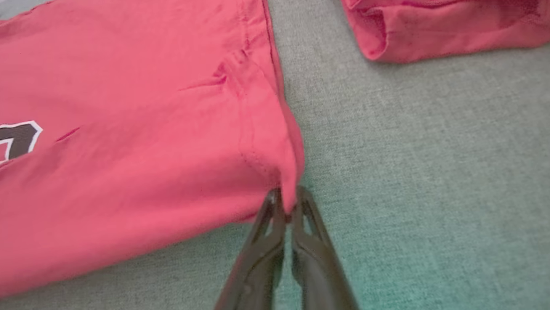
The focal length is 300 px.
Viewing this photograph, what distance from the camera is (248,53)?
173mm

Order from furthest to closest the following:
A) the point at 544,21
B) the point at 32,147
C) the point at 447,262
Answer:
the point at 32,147
the point at 544,21
the point at 447,262

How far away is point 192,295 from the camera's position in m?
0.121

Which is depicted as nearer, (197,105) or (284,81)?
(197,105)

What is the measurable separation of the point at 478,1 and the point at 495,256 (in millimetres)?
122

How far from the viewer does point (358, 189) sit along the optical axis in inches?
5.10

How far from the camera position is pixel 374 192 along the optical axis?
128mm

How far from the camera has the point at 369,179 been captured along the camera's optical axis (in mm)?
131

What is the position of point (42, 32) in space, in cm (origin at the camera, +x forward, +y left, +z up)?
(23.4, 17.6, 9.2)

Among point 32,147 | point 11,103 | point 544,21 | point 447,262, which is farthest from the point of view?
point 11,103

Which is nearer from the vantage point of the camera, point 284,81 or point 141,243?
point 141,243

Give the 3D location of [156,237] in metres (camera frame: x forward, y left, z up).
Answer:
(0.118, 0.046, -0.032)

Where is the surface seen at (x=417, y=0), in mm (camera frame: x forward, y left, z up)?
(149, -70, 76)

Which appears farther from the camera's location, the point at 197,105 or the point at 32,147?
the point at 32,147

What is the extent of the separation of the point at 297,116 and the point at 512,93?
0.103 meters

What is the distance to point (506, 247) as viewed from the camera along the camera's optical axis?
108 millimetres

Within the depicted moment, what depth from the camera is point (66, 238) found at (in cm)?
12.4

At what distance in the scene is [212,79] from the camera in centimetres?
15.9

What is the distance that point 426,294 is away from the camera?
106 mm

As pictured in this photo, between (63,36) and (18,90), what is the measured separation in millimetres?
53

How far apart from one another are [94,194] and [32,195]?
38 mm

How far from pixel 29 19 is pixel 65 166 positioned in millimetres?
178

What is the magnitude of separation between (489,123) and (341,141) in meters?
0.067
